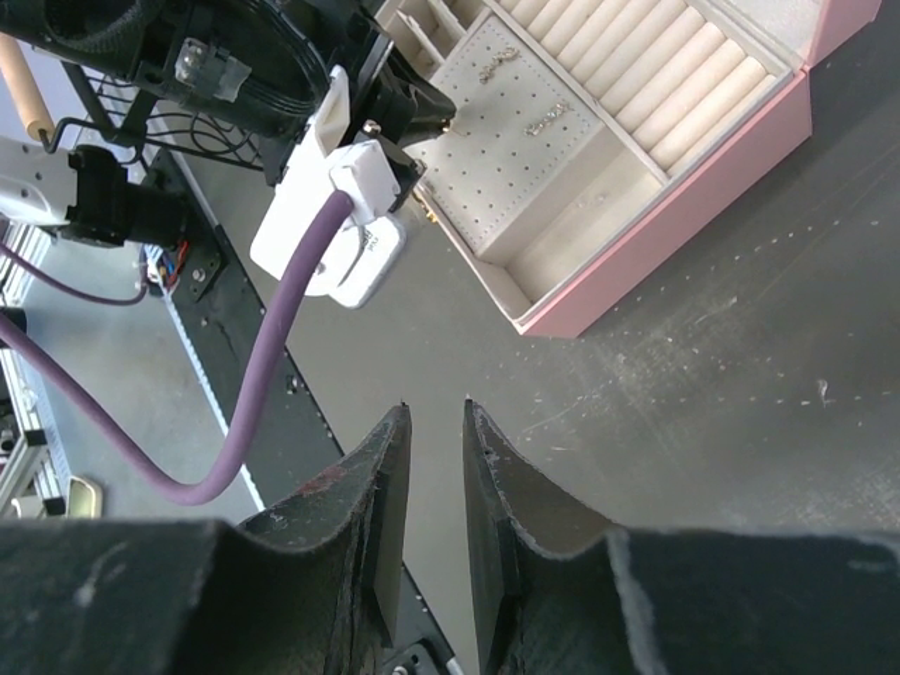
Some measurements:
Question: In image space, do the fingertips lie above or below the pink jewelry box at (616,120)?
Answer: below

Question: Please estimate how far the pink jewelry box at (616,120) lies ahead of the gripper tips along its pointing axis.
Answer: 18.6 cm

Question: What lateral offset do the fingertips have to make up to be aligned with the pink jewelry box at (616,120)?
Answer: 8.9 cm right

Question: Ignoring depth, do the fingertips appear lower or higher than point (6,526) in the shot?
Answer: higher

